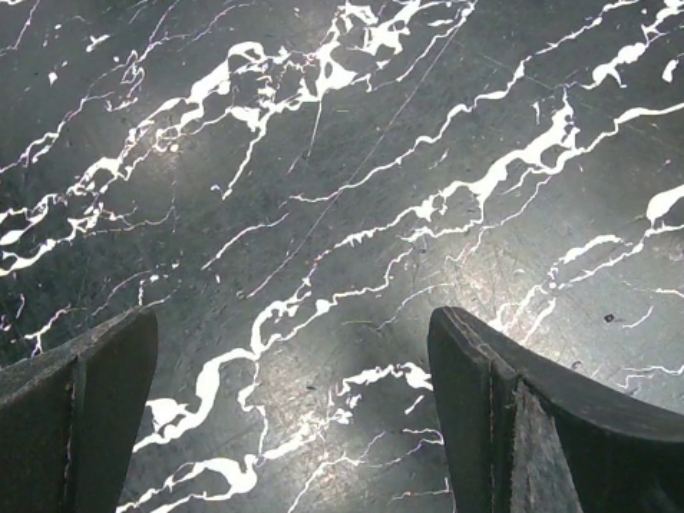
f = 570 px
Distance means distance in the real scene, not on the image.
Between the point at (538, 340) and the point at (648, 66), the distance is 0.142 metres.
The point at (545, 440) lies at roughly 0.080 metres from the camera.
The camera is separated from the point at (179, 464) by 0.277 metres.
